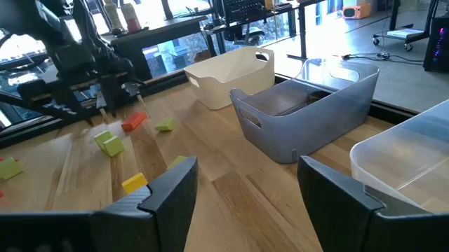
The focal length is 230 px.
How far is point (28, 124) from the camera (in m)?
0.66
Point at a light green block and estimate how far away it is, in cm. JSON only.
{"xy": [114, 147], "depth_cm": 43.4}
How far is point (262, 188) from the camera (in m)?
0.29
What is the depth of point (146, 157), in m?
0.41
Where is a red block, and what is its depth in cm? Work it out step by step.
Location: (130, 124)
Opposite edges: (124, 130), (143, 112)
Span in pixels = sqrt((143 - 124)^2 + (130 - 112)^2) = 26 px
True span ≈ 6.3 cm
Depth = focal length * true span / span in pixels = 230 * 6.3 / 26 = 55.7 cm
